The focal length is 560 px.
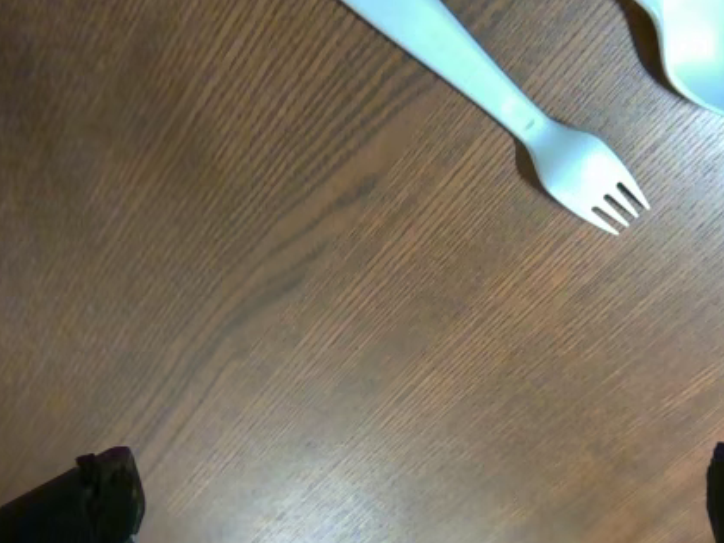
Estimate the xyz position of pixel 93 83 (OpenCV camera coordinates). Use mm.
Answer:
(-91, -64, 198)

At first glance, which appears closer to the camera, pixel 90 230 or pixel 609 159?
pixel 609 159

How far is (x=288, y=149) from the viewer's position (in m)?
0.207

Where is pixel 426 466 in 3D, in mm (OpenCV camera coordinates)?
(34, 100, 285)

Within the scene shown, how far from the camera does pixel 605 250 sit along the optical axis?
0.734 ft

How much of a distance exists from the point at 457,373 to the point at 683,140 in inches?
5.31

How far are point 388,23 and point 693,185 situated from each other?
13.4 centimetres

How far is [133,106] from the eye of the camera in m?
0.201

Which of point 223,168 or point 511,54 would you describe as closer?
point 511,54

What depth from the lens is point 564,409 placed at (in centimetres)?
26.5

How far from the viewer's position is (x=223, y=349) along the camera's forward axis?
0.823ft

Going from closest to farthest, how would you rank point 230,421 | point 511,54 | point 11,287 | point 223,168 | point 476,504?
point 511,54 → point 223,168 → point 11,287 → point 230,421 → point 476,504

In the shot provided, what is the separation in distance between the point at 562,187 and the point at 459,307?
0.224 ft

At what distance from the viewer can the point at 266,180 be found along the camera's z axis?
213 mm

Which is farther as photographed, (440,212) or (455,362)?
(455,362)

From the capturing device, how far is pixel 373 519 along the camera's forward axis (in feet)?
1.000

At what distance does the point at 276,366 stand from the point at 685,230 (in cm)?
18.4

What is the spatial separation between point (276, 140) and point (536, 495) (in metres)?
0.229

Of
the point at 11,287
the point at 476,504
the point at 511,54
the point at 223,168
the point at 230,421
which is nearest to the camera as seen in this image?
the point at 511,54

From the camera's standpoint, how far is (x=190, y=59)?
193 mm

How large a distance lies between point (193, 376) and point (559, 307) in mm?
165

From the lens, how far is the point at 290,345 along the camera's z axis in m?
0.249

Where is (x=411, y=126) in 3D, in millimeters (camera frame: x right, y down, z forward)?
(18, -52, 202)
